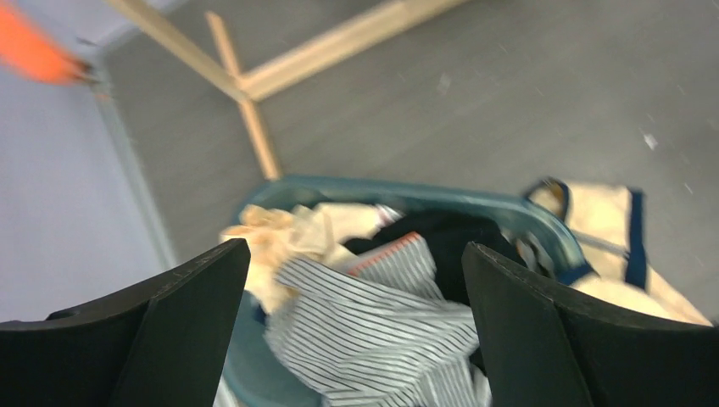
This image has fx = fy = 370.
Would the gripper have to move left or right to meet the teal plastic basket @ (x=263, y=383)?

left

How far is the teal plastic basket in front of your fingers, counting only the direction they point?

0.022 m

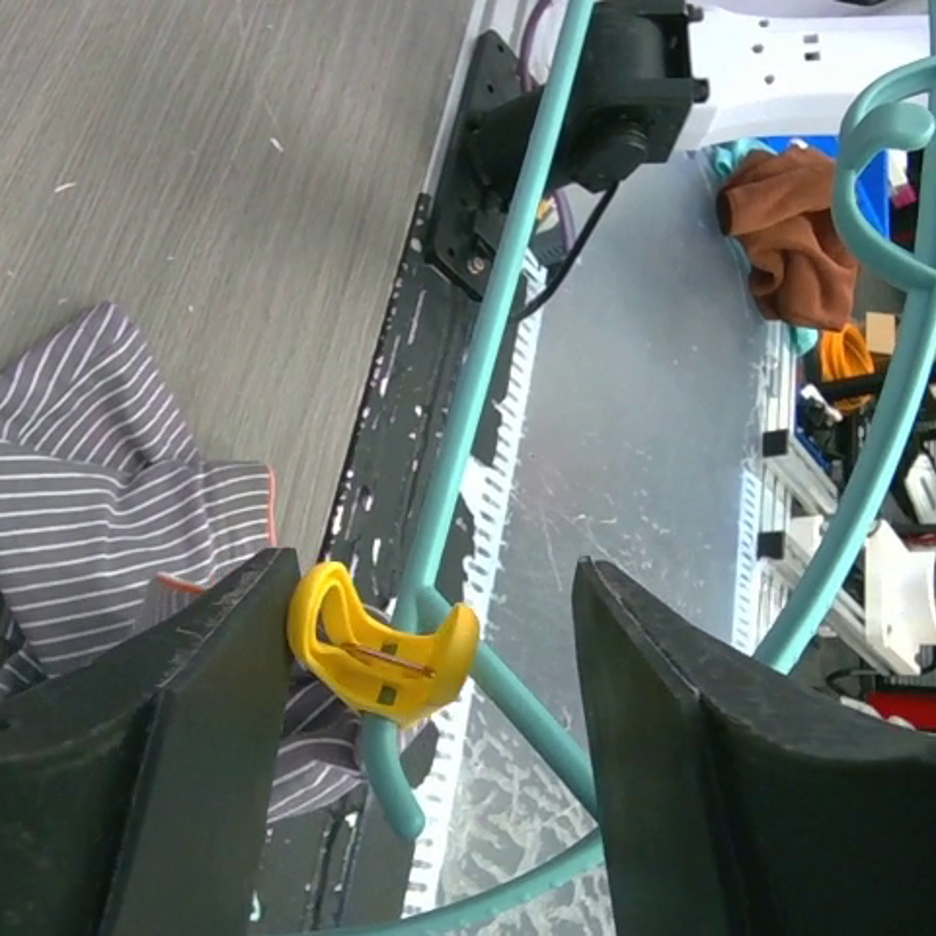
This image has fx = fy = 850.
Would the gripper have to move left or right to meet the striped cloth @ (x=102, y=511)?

left

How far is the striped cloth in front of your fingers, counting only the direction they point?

0.113 m

